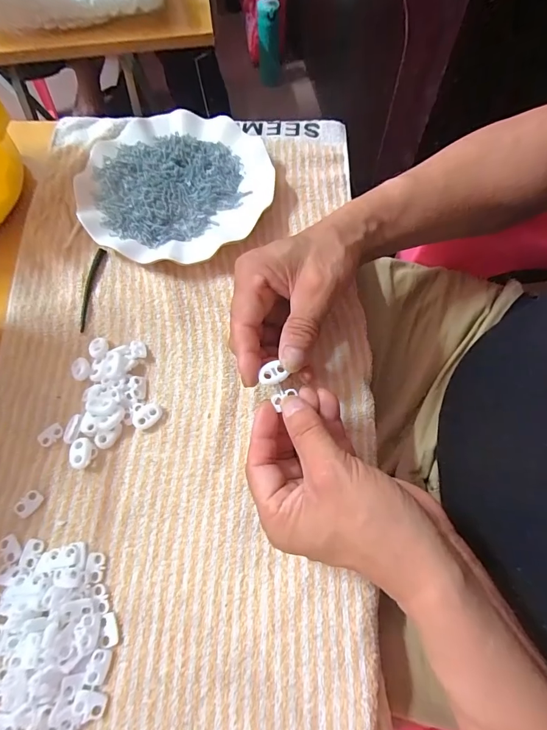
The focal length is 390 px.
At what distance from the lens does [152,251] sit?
347 millimetres

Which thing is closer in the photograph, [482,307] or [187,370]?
[187,370]

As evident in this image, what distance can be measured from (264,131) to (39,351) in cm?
32.4

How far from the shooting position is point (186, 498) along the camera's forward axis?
0.279 meters

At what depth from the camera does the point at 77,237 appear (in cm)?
36.8

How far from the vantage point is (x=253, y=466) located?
0.245m

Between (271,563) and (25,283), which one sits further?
(25,283)

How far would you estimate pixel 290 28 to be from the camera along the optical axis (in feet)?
3.878

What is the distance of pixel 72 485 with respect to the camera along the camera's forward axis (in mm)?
283

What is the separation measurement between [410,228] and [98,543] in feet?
1.073

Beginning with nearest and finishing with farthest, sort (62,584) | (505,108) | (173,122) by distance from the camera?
(62,584), (173,122), (505,108)

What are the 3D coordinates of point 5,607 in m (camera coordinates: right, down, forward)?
(-0.169, 0.153, 0.245)

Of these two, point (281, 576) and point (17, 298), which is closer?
point (281, 576)

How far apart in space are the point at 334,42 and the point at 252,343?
1.438 m

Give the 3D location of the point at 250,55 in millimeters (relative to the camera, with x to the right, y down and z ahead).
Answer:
(-71, -935, 1176)

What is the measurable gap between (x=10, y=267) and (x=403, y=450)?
0.418 m

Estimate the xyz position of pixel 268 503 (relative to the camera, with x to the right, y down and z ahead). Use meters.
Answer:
(-0.003, 0.082, 0.231)

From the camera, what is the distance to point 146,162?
381mm

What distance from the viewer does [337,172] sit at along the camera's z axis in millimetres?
398

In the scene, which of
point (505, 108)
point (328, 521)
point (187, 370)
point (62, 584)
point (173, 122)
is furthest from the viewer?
point (505, 108)

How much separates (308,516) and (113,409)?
16.7cm

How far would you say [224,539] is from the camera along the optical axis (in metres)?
0.267

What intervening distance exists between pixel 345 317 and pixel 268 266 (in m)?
0.098
